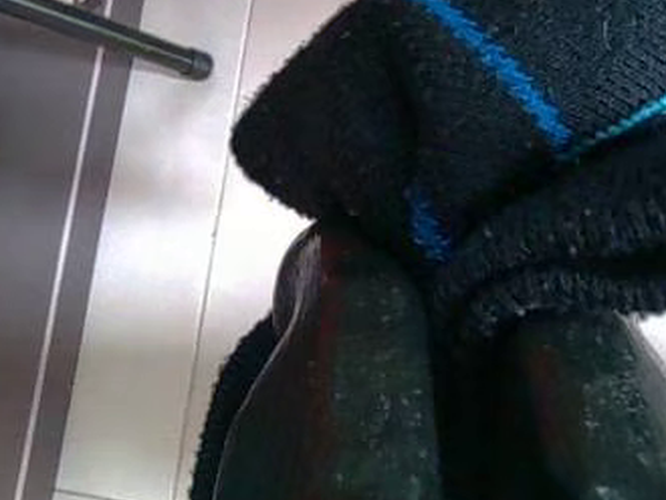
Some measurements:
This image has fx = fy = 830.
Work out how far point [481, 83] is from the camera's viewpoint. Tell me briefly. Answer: From the lens, point [481, 83] is about 7.0 centimetres away.
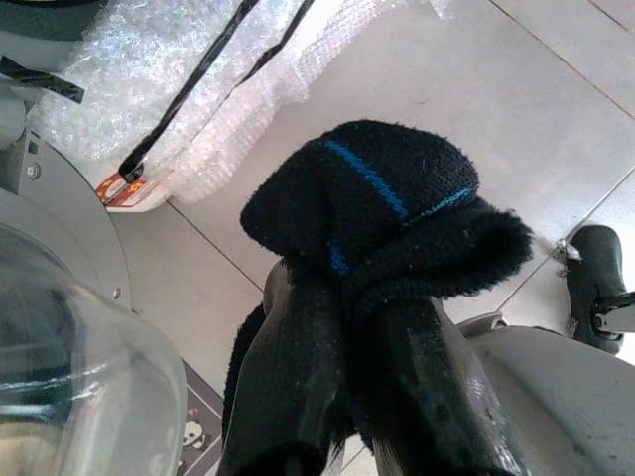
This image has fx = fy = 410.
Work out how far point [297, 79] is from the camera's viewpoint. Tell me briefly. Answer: From the lens, point [297, 79] is about 48.6 centimetres away.
